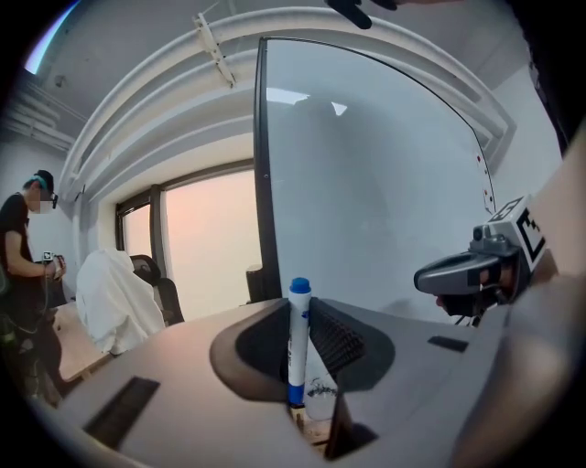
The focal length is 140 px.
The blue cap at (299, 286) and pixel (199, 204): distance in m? 1.252 m
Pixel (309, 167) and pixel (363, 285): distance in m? 0.185 m
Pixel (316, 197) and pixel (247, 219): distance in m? 0.915 m
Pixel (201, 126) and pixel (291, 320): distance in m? 1.134 m
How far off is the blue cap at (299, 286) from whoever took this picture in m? 0.099 m
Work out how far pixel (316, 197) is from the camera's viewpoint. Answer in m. 0.175 m
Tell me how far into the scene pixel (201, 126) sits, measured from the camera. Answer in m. 0.671 m
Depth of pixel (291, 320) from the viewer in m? 0.097 m
